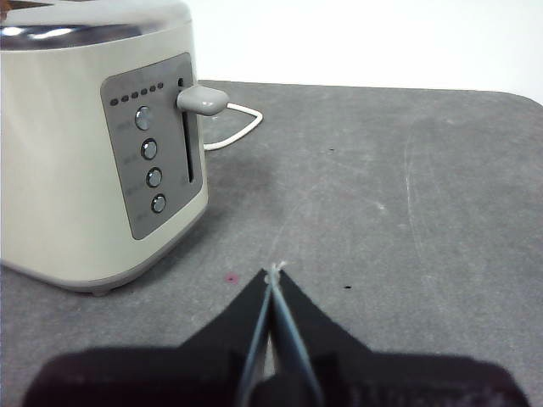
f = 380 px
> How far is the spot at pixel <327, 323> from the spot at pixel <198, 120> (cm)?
About 22.8 centimetres apart.
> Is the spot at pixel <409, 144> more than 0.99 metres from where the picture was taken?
No
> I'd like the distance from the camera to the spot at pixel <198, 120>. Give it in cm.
28.9 centimetres from the camera.
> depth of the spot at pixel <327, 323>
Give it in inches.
Close to 3.6 inches.
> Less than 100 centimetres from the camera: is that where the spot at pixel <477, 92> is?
Yes
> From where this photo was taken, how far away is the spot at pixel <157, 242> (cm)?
I'd say 28.1 centimetres.
